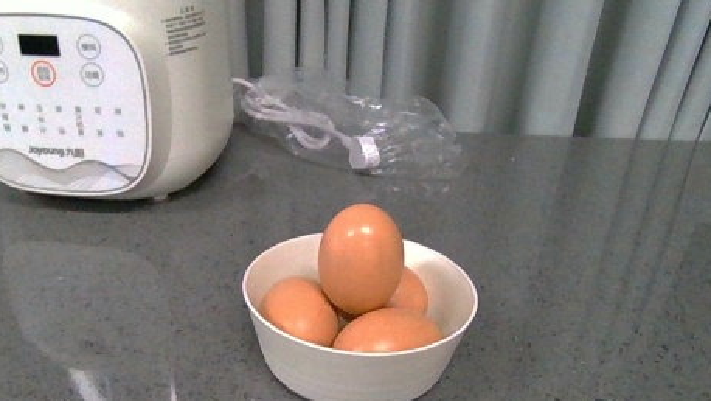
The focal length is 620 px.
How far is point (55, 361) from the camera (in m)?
0.34
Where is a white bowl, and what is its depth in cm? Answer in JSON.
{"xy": [348, 381], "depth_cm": 28.2}
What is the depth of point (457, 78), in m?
0.69
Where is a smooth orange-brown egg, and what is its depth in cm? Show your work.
Position in the image: (388, 328)
Endpoints: (342, 330), (440, 330)
Apparent span = 440 - 342 = 98 px
Physical span ≈ 4.7 cm
Distance = focal length * physical span / apparent span = 620 * 4.7 / 98 = 29.7 cm
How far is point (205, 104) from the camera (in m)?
0.49
